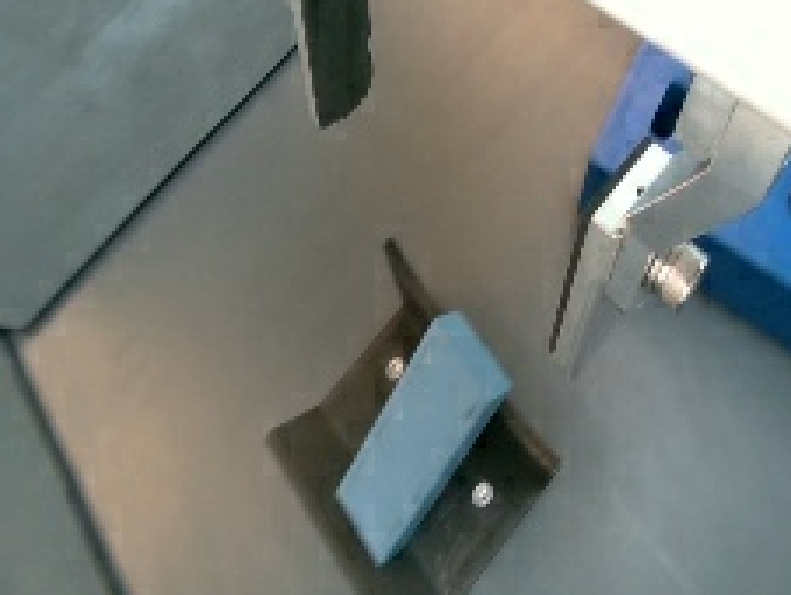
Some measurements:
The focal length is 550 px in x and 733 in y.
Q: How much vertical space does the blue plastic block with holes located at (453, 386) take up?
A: I'd say 9 cm.
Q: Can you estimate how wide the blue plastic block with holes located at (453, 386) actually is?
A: Just about 5 cm.
